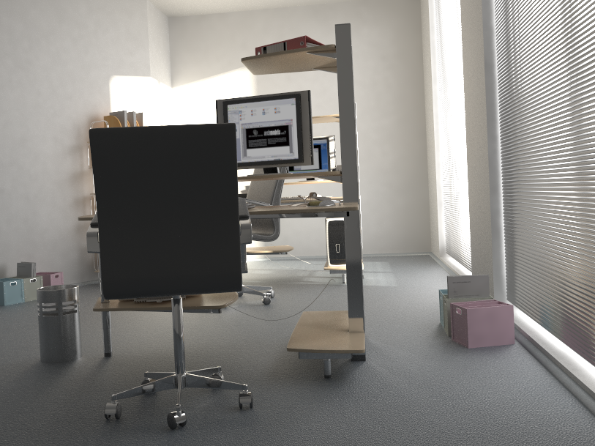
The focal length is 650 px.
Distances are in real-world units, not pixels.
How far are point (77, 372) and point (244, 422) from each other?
3.73 feet

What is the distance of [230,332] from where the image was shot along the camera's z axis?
3.79 meters

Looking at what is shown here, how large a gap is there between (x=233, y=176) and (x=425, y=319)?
2116 millimetres

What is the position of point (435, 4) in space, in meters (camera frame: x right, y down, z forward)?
(1.41, -2.25, 6.68)

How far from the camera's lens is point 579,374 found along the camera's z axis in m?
2.55

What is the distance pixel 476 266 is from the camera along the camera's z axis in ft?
15.1

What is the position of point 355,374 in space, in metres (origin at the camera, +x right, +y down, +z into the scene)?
(0.25, 0.65, 2.84)

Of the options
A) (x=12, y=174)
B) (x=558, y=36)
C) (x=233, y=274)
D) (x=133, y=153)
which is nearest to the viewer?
(x=133, y=153)

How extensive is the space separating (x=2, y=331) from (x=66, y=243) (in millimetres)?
2042

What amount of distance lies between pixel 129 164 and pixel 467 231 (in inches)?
149

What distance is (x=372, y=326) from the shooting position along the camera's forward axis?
3.79m

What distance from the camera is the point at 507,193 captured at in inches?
151

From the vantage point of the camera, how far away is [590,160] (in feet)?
8.03

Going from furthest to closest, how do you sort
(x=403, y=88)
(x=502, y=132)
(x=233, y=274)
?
(x=403, y=88)
(x=502, y=132)
(x=233, y=274)

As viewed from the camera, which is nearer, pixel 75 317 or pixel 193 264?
pixel 193 264

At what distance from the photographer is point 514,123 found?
11.7 ft

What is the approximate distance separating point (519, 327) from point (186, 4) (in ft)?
17.9

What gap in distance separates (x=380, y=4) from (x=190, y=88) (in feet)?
8.02

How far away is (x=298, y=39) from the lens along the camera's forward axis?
3.11 metres

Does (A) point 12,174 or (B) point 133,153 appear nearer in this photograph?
(B) point 133,153

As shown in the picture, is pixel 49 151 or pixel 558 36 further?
pixel 49 151

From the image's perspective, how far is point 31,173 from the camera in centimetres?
575

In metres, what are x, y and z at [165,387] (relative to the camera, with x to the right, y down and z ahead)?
(-0.51, 0.63, 2.48)
